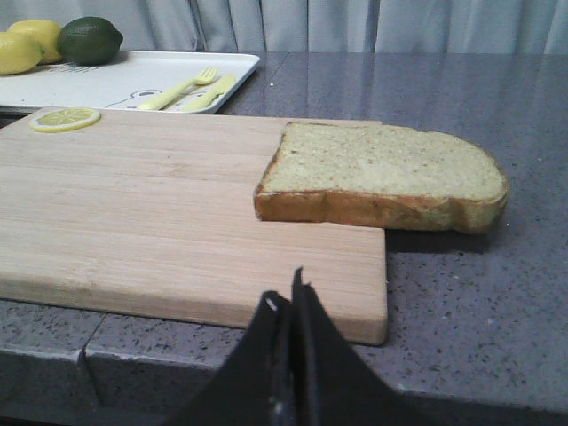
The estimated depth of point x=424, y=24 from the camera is 68.0 centimetres.
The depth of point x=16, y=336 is 20.4 centimetres.
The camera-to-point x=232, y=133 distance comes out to 37.2 centimetres.
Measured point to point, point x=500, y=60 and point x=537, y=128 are 29.0 centimetres apart.
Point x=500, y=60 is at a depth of 65.6 centimetres.
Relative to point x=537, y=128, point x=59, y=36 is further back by 21.6 centimetres.
